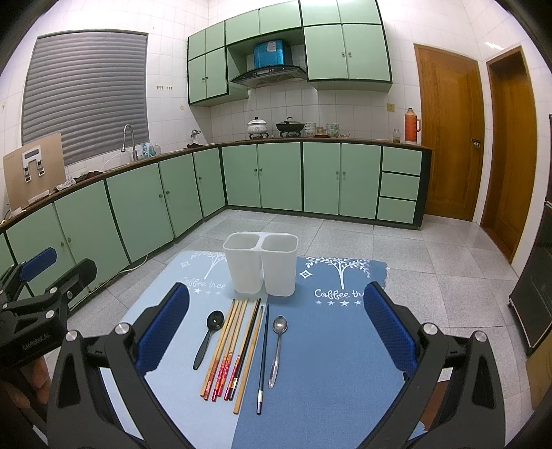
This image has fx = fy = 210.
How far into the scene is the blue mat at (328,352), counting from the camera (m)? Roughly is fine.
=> 0.3 m.
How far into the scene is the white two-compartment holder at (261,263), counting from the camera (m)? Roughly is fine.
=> 0.4 m.
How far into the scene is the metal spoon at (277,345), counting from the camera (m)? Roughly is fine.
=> 0.3 m.
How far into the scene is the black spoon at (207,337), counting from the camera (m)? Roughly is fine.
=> 0.3 m.
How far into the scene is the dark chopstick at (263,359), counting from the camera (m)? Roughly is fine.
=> 0.3 m.
